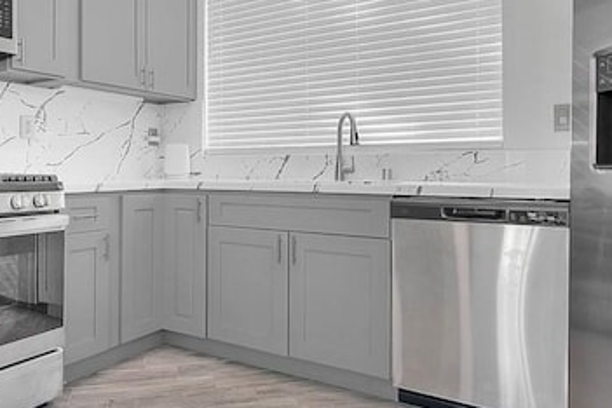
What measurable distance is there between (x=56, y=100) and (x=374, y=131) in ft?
5.83

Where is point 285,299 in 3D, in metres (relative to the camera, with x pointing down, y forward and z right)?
(0.46, 2.90, -0.11)

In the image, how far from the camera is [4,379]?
2259mm

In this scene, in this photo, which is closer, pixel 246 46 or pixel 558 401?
pixel 558 401

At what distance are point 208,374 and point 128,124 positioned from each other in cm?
163

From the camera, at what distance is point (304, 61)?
344 cm

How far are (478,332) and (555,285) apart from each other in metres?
0.35

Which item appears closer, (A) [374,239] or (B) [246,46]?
(A) [374,239]

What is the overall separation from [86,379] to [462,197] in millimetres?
1962

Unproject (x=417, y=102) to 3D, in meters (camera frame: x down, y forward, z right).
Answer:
(-0.55, 3.09, 0.59)

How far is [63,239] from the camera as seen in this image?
2.56m

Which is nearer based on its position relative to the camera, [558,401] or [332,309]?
[558,401]

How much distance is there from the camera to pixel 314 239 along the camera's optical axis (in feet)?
9.15

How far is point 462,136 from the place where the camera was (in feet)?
9.78

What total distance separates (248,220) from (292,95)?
93cm

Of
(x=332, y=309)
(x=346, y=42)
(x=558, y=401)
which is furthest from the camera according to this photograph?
(x=346, y=42)

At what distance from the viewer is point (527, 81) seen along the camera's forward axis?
9.06ft

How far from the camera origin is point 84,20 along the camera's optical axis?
2873 millimetres

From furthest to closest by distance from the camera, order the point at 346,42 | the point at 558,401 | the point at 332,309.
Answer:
the point at 346,42 → the point at 332,309 → the point at 558,401

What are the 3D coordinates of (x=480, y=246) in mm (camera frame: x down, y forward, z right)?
(158, 2347, 676)

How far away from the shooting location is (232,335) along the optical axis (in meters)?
3.09

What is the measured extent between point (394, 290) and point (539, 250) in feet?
2.03

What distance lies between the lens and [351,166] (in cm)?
327
